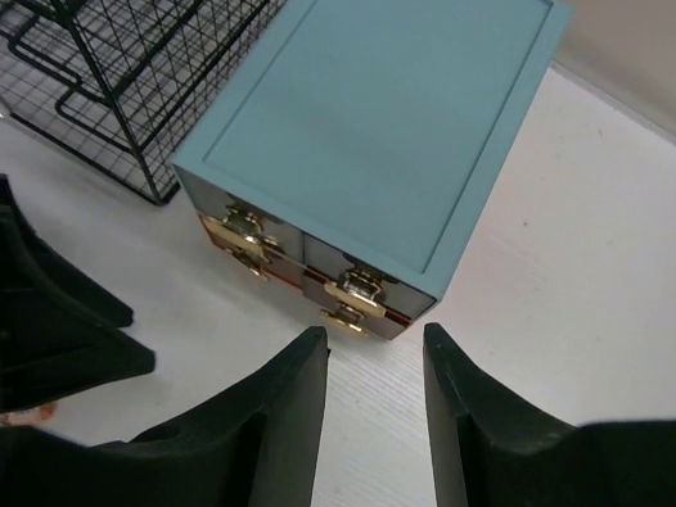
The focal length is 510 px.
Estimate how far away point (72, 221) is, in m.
0.393
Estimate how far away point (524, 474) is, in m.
0.045
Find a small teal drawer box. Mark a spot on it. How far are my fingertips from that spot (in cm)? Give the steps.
Where the fingertips would meet: at (375, 336), depth ≈ 14.9 cm
Small teal drawer box: at (341, 164), depth ≈ 28.5 cm
Forward = object depth − fingertip depth = 28.5 − 14.9 = 13.6 cm
Right of the fingertips ≈ -2.4 cm
Down from the fingertips ≈ -7.9 cm
Straight-line distance = √(forward² + right² + down²) = √(13.6² + (-2.4)² + (-7.9)²) = 15.9 cm
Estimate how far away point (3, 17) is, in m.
0.425
